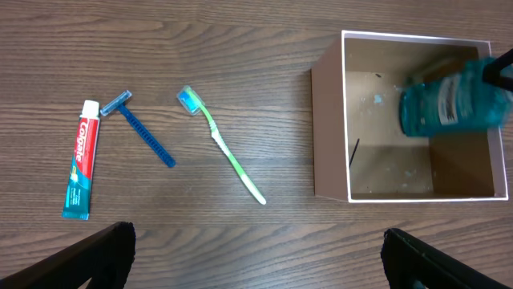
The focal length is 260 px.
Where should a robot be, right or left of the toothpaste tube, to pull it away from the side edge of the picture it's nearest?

right

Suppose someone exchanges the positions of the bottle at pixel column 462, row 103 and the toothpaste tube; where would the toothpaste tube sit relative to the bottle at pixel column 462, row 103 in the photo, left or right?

right

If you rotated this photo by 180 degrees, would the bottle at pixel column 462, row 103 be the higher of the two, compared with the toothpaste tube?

no

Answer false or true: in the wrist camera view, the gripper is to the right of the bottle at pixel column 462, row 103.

false

